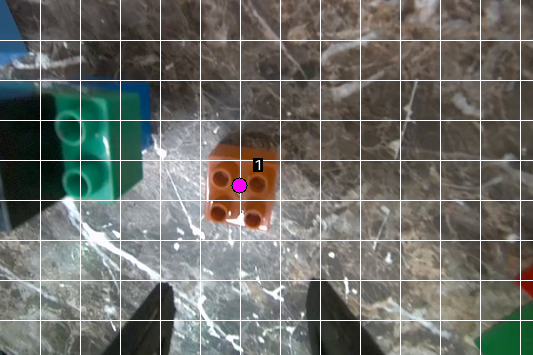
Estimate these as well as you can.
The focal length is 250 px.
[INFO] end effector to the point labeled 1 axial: 3.5 centimeters
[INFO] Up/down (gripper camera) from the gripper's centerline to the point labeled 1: up
